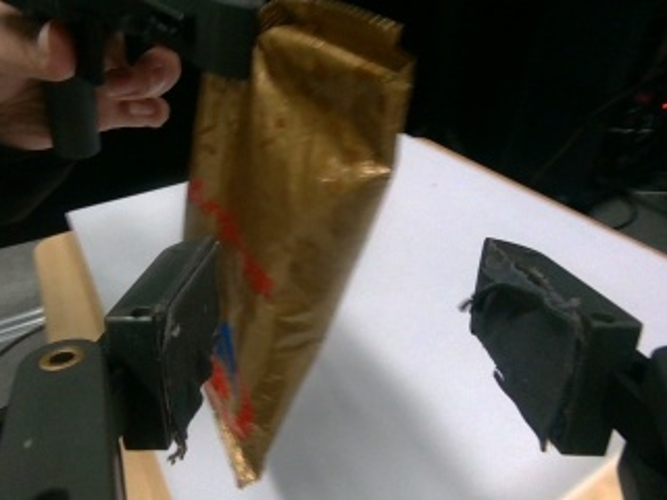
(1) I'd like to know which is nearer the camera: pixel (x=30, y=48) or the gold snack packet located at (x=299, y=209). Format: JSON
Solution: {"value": "gold snack packet located at (x=299, y=209)"}
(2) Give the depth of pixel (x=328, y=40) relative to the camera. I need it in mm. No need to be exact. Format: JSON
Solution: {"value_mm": 122}
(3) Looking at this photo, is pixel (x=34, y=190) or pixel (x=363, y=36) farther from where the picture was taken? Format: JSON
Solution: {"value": "pixel (x=34, y=190)"}
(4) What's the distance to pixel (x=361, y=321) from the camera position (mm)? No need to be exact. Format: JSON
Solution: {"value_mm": 394}
